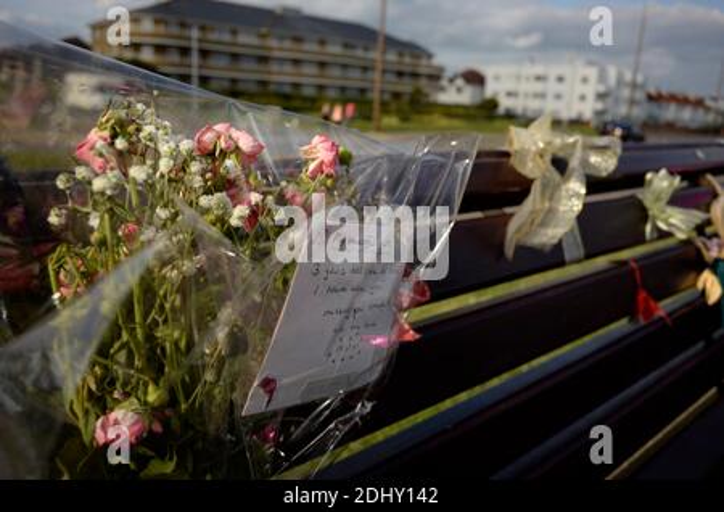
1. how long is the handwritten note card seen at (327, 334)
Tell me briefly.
I'd guess 0.167 metres.
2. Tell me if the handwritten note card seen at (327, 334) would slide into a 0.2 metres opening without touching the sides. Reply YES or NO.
YES
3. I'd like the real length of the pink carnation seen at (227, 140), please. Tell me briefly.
around 0.053 metres
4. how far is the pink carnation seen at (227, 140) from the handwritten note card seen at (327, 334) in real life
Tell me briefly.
approx 0.176 metres
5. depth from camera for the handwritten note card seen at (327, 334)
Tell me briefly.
That's 0.879 metres.
